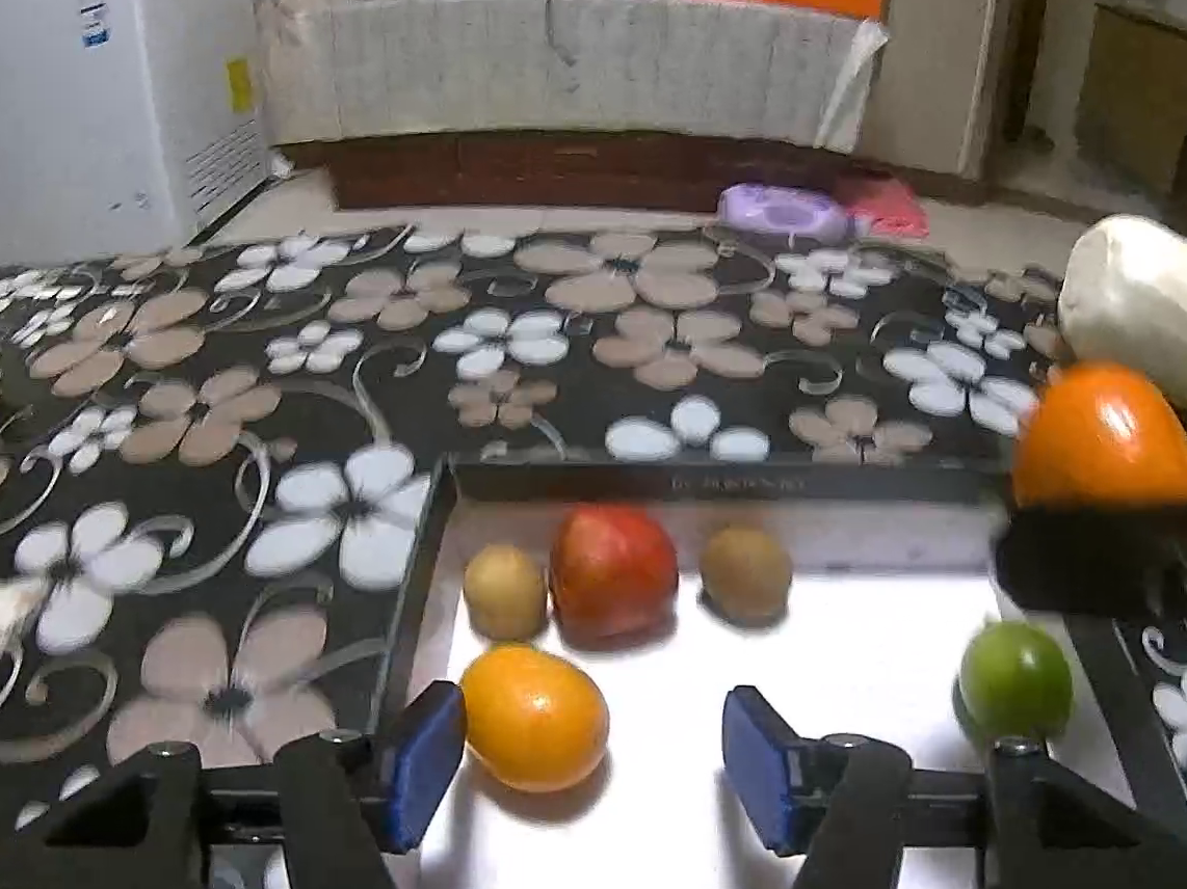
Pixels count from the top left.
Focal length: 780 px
Q1. If the image were flipped only top to bottom, which side of the red fruit at <610, 557> would the green fruit at <1014, 674> be on, right or left?
A1. Right

Q2. To stack the red fruit at <610, 557> on top of the green fruit at <1014, 674>, which way across the picture must the red fruit at <610, 557> be moved, right or left?
A2. Right

